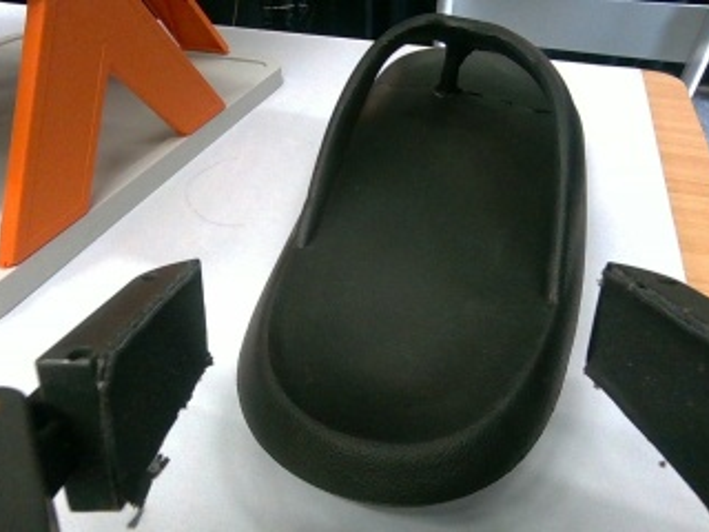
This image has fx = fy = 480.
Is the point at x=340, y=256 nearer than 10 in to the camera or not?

yes

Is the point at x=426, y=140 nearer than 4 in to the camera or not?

no

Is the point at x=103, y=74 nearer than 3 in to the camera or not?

no

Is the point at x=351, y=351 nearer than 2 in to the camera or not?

no

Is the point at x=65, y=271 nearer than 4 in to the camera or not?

no

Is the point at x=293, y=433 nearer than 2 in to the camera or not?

no

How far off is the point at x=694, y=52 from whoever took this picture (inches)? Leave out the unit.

52.9

